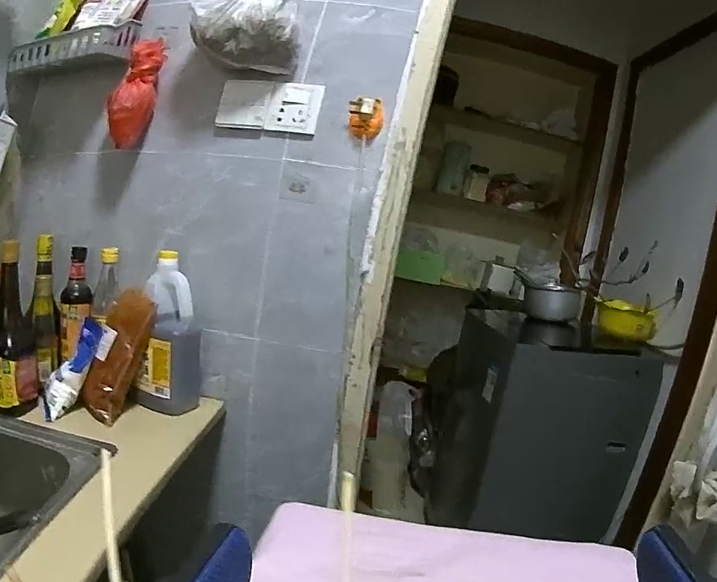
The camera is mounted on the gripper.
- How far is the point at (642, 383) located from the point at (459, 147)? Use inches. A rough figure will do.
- Best guess: 50 inches.
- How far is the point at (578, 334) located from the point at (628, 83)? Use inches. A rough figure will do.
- Best guess: 50 inches.
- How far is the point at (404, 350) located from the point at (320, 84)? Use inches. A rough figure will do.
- Best guess: 57 inches.
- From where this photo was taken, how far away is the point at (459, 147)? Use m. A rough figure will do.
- Maybe 1.98 meters.
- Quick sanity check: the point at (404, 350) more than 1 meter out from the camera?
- yep
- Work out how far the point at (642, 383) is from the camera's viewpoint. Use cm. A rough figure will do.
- 113 centimeters.
